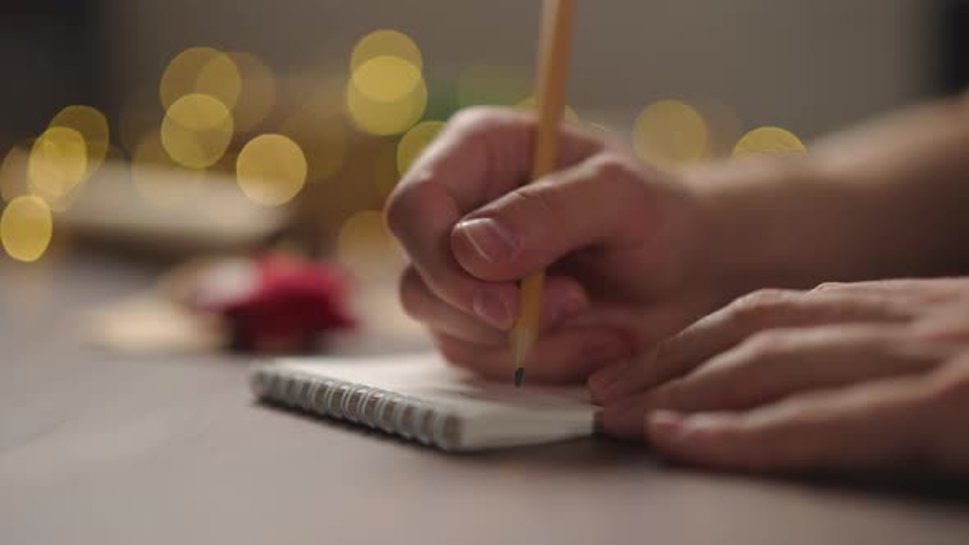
Q1. How far away from the viewer does the notepad @ (426, 401) sit? [mm]
A1. 428

Q2. how wide would u say the spiral binding @ (358, 406) is
[mm]
A2. 10

Q3. how far away is the spiral binding @ (358, 406) from the camera in this shot
[mm]
A3. 440

